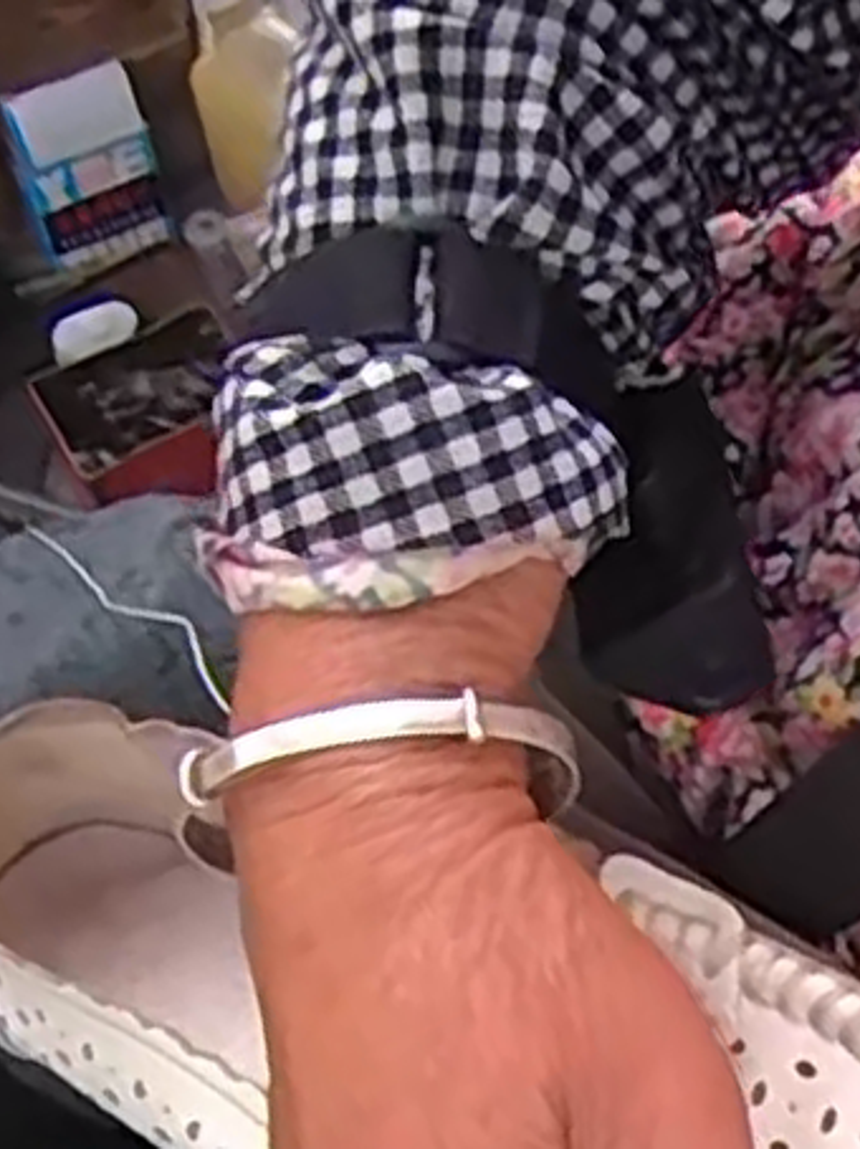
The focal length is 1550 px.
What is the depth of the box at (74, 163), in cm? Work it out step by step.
Opposite edges: (52, 80), (114, 262)
True span: about 9.8 cm
Span in pixels = sqrt((114 - 52)^2 + (262 - 80)^2) = 192 px
Depth = focal length * true span / span in pixels = 1550 * 9.8 / 192 = 79.1 cm
